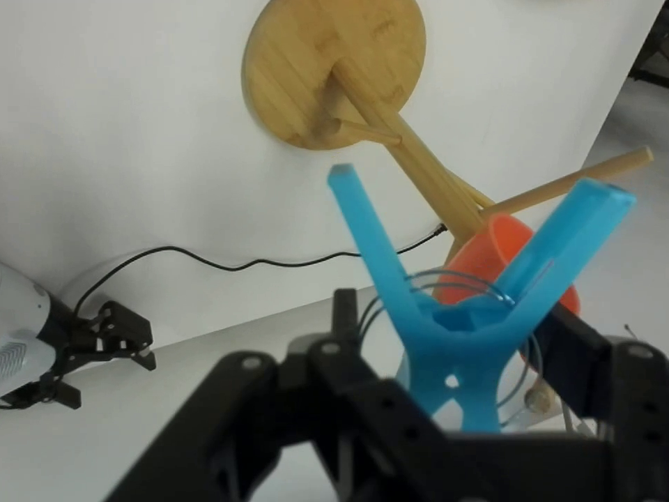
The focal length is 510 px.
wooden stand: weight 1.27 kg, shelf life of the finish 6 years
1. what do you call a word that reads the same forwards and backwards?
it's called a palindrome.
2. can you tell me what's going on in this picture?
a black gripper is near a bright blue forked object with metal wire loops, above a white table with a wooden stand, an orange cup and another robot gripper off to the left.
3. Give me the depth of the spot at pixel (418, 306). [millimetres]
147 mm
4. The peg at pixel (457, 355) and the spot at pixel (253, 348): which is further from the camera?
The spot at pixel (253, 348)
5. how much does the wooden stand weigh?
the wooden stand weighs 1.27 kg.
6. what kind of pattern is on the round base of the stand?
it has a light wood grain pattern.
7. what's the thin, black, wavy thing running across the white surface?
cable
